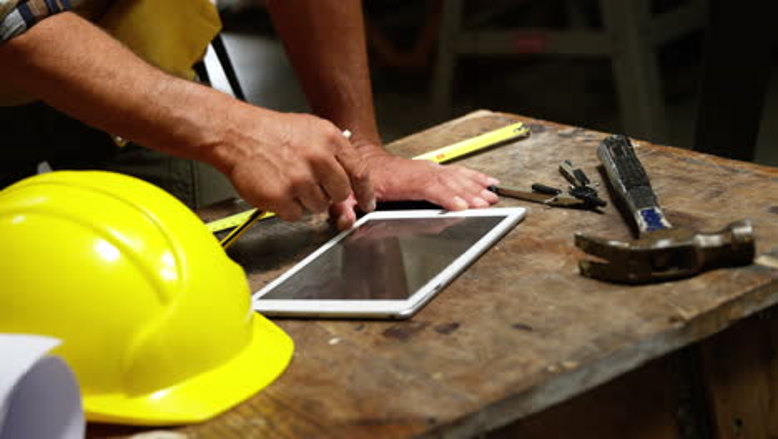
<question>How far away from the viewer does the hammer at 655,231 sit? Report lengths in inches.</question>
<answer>49.6 in.</answer>
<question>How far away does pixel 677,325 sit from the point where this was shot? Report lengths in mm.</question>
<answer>1143 mm.</answer>
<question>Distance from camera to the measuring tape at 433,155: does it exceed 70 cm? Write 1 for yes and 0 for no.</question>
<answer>1</answer>
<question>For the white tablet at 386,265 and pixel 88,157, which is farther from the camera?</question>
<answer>Pixel 88,157.</answer>
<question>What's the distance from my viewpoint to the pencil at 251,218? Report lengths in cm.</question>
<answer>141.9 cm.</answer>
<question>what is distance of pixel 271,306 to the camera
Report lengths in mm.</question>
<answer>1281 mm.</answer>
